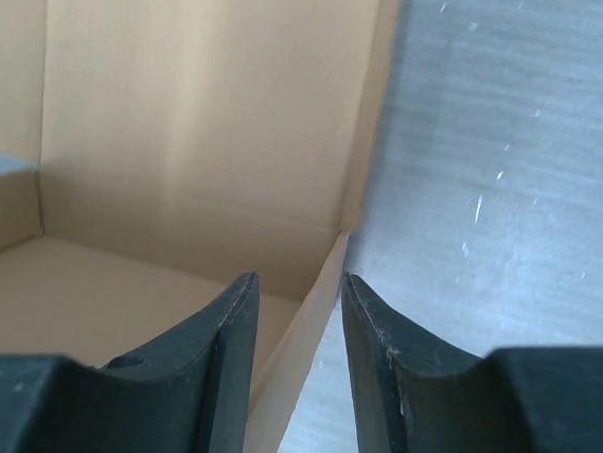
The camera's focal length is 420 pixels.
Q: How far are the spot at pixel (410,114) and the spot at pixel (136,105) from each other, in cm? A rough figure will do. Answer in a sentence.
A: distance from the spot at pixel (410,114) to the spot at pixel (136,105) is roughly 20 cm
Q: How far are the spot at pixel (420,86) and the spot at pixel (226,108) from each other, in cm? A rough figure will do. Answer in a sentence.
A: distance from the spot at pixel (420,86) to the spot at pixel (226,108) is roughly 13 cm
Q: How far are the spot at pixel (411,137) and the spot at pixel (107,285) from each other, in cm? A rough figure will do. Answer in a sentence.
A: distance from the spot at pixel (411,137) to the spot at pixel (107,285) is roughly 24 cm
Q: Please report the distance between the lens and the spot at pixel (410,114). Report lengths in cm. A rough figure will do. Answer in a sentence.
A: The spot at pixel (410,114) appears at a camera distance of 26 cm.
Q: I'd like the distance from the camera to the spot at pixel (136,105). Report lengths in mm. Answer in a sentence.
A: The distance from the camera to the spot at pixel (136,105) is 311 mm.
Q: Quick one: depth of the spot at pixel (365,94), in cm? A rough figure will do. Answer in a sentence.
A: In camera coordinates, the spot at pixel (365,94) has a depth of 27 cm.
